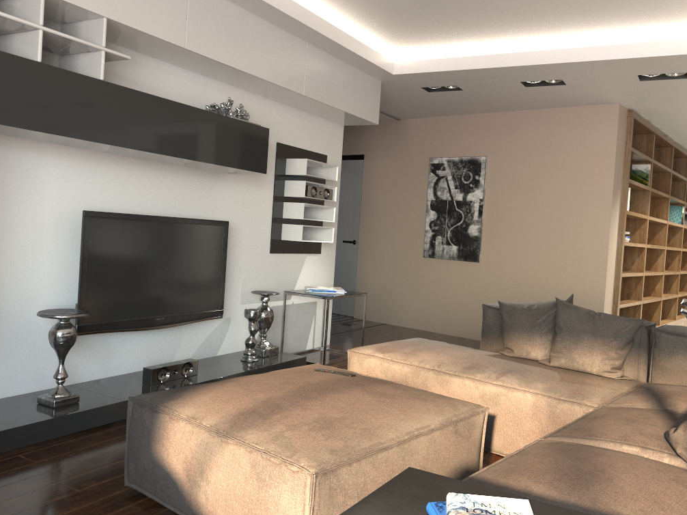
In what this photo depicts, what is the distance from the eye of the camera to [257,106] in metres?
4.73

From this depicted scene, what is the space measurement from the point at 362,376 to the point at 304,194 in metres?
2.35

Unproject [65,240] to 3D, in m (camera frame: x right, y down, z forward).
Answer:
(-1.54, -0.10, 3.54)

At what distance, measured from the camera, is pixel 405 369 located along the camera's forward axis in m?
3.36

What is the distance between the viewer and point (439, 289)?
22.5 ft

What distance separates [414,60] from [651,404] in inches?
146

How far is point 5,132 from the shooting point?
3110 mm

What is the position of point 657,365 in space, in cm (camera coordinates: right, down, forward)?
(170, 59, 310)

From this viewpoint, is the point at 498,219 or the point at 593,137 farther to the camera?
the point at 498,219

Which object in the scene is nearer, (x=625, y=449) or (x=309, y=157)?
(x=625, y=449)

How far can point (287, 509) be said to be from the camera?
6.05 ft

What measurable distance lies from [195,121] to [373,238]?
4.04 meters

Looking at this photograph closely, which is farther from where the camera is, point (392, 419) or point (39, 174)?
point (39, 174)

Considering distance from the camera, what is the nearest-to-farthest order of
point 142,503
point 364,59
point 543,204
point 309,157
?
1. point 142,503
2. point 364,59
3. point 309,157
4. point 543,204

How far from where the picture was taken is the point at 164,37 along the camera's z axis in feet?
11.5

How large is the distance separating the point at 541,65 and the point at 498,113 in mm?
1790

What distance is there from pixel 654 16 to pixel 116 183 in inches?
144

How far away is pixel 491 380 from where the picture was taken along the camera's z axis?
3.01 metres

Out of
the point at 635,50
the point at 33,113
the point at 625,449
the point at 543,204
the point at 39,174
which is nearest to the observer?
the point at 625,449

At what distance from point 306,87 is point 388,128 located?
115 inches

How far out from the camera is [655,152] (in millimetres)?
7204

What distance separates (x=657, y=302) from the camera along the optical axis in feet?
23.5

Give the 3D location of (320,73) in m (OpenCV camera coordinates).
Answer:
(-0.17, -1.44, 4.73)
